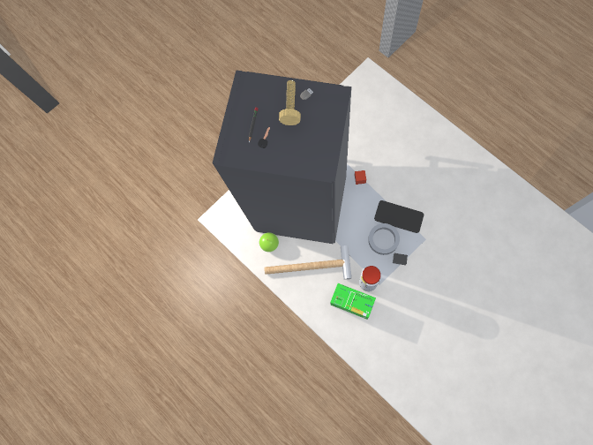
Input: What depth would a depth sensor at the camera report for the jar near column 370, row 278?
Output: 1.39 m.
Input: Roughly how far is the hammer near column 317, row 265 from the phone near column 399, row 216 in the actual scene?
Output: 0.33 m.
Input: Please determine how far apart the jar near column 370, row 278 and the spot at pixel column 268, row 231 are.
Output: 0.39 m.
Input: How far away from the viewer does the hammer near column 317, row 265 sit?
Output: 1.54 m.
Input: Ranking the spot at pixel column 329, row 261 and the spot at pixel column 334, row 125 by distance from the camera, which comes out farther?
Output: The spot at pixel column 329, row 261.
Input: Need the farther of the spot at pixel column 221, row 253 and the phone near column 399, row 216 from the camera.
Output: The spot at pixel column 221, row 253.
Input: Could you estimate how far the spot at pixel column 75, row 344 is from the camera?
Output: 2.49 m.
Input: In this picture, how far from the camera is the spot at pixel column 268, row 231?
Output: 1.58 m.
